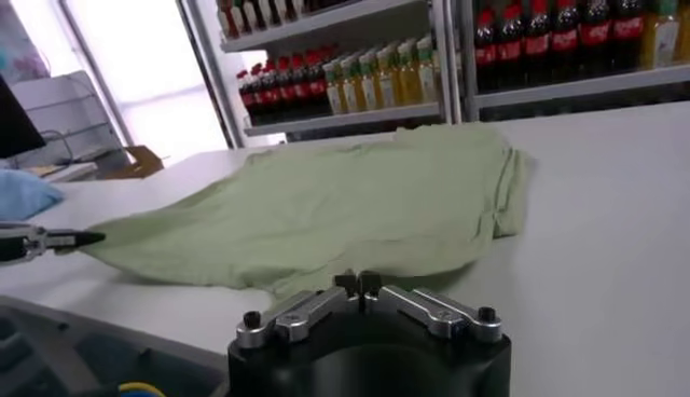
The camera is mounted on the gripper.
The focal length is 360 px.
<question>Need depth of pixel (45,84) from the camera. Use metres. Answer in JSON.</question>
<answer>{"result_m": 2.76}</answer>
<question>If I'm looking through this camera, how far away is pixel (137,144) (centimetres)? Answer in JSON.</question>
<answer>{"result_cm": 304}</answer>
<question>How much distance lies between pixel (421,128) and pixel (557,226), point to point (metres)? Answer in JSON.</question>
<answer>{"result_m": 0.41}</answer>
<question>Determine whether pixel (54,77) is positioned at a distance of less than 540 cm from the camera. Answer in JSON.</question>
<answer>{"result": true}</answer>
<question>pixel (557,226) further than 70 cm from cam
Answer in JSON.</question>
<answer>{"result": false}</answer>
